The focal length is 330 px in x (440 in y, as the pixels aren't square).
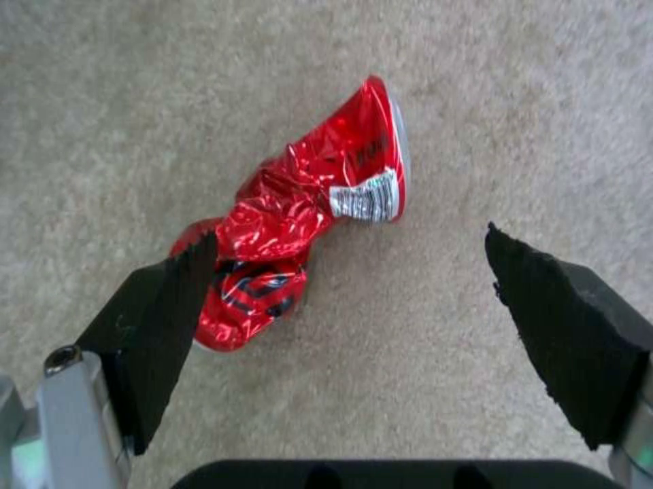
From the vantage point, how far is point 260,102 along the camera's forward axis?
214 millimetres

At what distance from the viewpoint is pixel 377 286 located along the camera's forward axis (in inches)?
7.52

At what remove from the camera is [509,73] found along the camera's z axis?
0.196 m

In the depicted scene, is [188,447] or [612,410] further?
[188,447]

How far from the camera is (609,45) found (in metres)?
0.190

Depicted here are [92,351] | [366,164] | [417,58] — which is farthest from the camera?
[417,58]

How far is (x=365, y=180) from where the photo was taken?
15.1 cm

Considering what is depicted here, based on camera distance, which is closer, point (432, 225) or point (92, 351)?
point (92, 351)

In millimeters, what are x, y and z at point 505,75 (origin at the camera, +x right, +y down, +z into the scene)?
(105, -76, 196)

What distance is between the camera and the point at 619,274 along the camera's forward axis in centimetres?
17.3

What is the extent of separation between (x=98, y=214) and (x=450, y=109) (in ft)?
0.760

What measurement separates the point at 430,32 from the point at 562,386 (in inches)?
6.85

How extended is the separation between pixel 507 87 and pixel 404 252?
9.6 centimetres

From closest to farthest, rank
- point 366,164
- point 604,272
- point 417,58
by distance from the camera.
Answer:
point 366,164 < point 604,272 < point 417,58

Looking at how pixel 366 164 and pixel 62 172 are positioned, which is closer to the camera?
pixel 366 164

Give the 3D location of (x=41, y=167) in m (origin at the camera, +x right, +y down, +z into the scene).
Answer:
(-0.198, -0.040, 0.228)

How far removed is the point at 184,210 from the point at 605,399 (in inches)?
8.30

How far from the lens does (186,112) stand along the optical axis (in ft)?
0.722

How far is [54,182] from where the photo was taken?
0.226 meters

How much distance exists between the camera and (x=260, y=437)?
18.9cm

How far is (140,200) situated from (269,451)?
14.5 centimetres

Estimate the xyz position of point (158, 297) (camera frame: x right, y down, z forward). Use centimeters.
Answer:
(-4.4, 1.0, 8.6)
